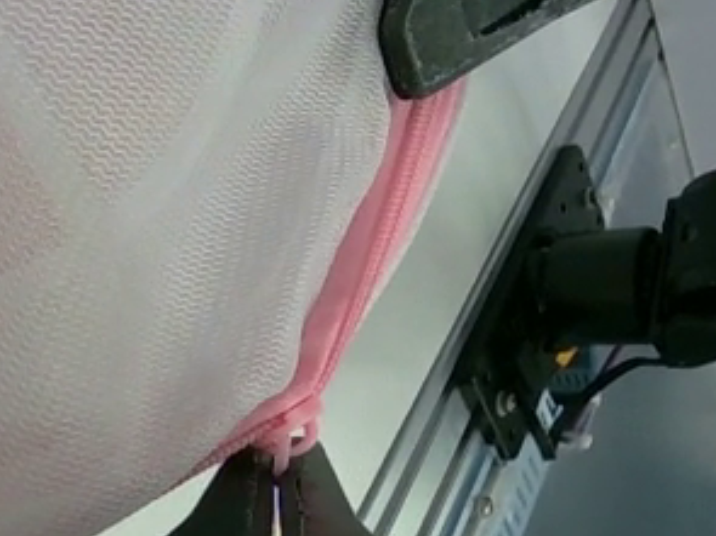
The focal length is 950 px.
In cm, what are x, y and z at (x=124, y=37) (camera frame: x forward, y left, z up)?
(10.5, 2.6, 2.5)

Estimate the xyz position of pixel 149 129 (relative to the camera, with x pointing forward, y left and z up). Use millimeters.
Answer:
(109, 24, 16)

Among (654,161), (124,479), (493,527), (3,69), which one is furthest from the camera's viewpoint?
(654,161)

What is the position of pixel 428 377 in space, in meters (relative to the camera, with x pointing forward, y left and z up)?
(0.447, -0.032, -0.052)

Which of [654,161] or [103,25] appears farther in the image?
[654,161]

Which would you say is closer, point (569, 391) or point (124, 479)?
point (124, 479)

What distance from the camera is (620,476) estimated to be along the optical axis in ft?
2.162

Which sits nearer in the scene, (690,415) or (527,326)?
(527,326)

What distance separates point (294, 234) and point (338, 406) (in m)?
0.263

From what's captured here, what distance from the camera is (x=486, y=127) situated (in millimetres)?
511

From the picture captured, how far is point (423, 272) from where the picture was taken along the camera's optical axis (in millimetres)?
447

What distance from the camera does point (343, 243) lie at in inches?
5.42

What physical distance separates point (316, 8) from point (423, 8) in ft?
0.057

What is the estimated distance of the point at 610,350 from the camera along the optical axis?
23.82 inches

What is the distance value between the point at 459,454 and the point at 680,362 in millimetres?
117

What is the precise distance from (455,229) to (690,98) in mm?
398

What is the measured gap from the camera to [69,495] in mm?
114

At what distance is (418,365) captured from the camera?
0.441m

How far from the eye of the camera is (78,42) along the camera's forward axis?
101mm

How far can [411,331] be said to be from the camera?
436 mm

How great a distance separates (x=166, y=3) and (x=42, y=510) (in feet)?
0.205

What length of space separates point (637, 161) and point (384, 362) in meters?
0.372

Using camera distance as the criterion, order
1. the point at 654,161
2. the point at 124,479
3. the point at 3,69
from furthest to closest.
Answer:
the point at 654,161
the point at 124,479
the point at 3,69
